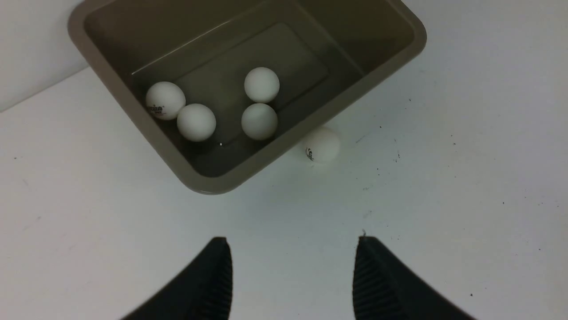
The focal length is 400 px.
<question>To centre the plain ball at (196, 117) in the shot, which way should the camera pan, right or left?</question>
<answer>left</answer>
<question>Nudging the plain ball at (196, 117) so it sits nearer the image's vertical centre line means moving it which way, left or right?</question>
<answer>right</answer>
<question>If a crop mistakenly cut the white table tennis ball at (164, 94) out of the photo, which half was kept, left or right?</question>
<answer>right</answer>
